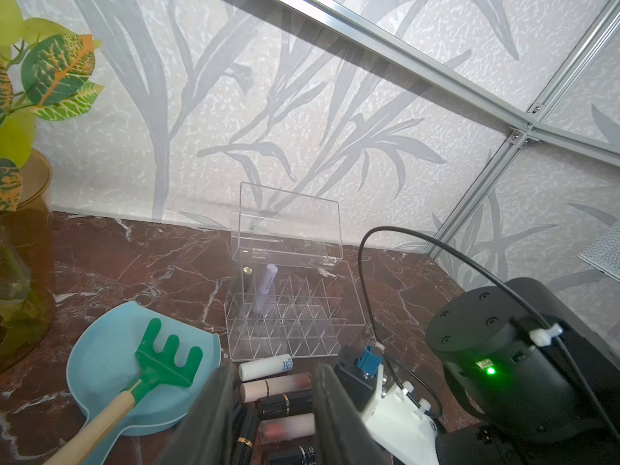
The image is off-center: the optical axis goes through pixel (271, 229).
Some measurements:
1. Tell me the x, y, z offset in cm from the gripper's fingertips to the green rake, along camera axes x right, y down, z forward.
(-11.5, 8.0, 19.1)
2. xyz of the lilac lipstick relative to the camera, in cm, axes x right, y down, z forward.
(-0.9, 7.3, 37.1)
3. If the gripper had to move its fingertip point to the blue dustpan, what x, y, z displacement in cm along the camera axes (x right, y down, z forward) would that be?
(-17.9, 8.0, 18.1)
